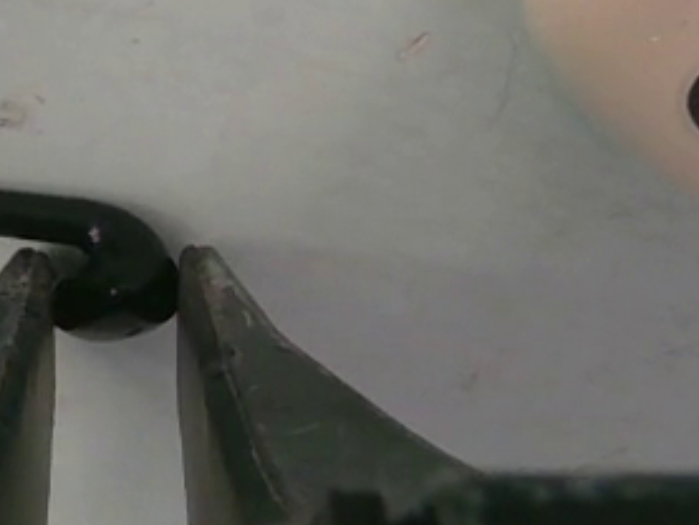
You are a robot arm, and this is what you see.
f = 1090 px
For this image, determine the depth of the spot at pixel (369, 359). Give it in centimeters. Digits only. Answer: 16.7
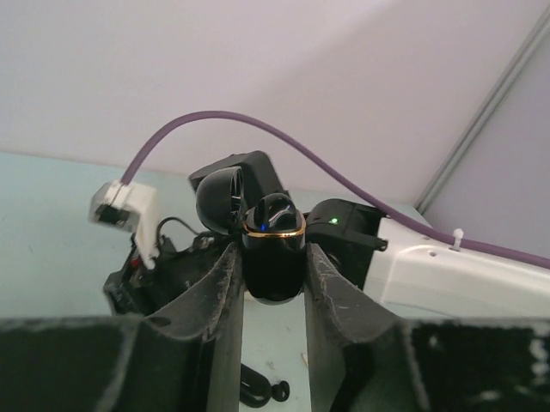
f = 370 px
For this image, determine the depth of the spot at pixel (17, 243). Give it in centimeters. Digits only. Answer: 50.2
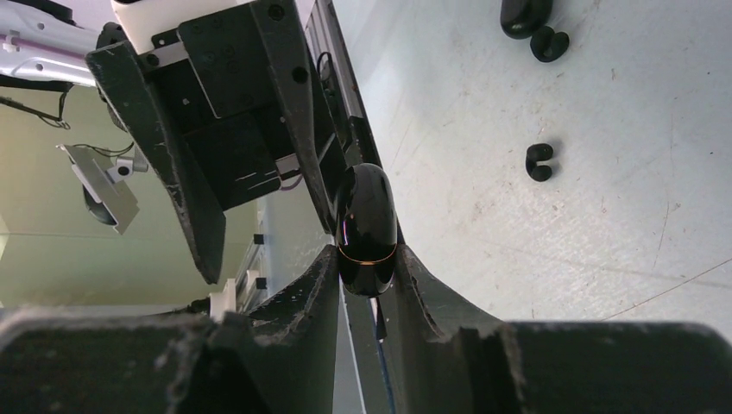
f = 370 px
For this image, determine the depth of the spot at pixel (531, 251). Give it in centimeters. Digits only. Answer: 26.6
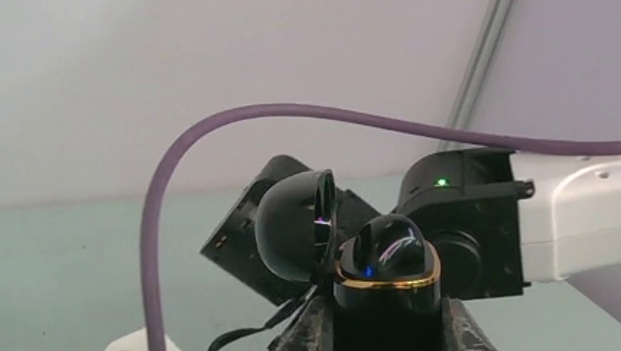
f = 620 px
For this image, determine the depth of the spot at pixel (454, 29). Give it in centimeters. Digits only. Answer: 96.3
